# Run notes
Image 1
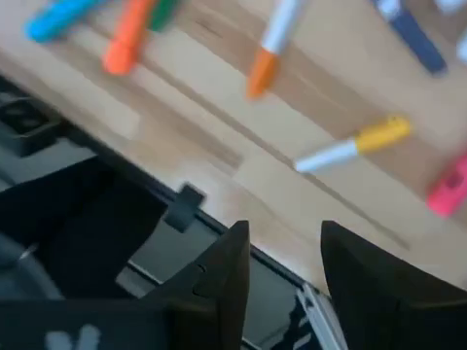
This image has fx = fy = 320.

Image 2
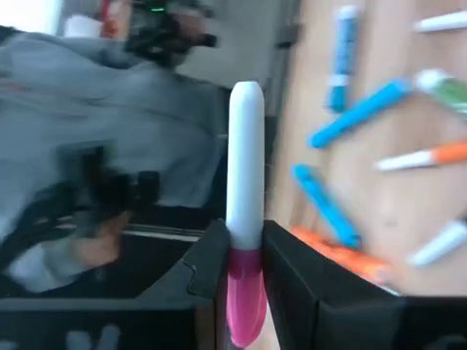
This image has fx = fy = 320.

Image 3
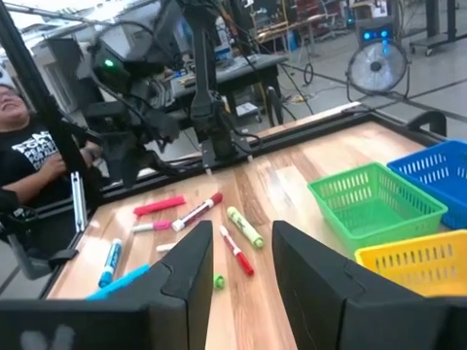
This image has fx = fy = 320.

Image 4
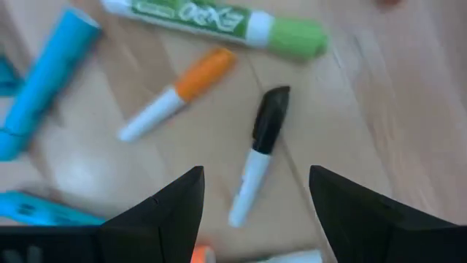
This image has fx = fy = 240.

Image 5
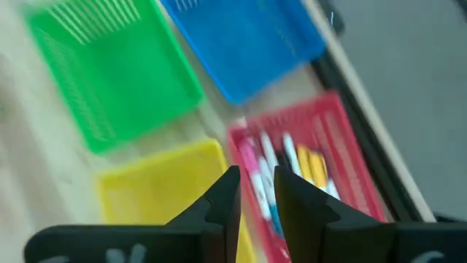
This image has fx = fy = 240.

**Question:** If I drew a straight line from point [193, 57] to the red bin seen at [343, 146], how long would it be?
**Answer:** Around 0.198 m, point to point.

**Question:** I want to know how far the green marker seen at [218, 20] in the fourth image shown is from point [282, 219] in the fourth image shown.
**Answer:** About 0.118 m, straight-line.

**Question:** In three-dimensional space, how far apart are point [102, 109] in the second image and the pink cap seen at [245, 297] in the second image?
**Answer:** Just about 0.557 m.

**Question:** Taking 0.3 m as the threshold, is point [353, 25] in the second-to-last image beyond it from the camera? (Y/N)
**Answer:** N

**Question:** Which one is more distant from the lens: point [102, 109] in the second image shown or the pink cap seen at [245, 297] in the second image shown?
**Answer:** Point [102, 109] in the second image shown is further.

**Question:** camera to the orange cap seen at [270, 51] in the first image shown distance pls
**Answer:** It's about 0.214 m away.

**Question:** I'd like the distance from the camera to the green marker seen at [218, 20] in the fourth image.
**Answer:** 0.118 m from the camera.

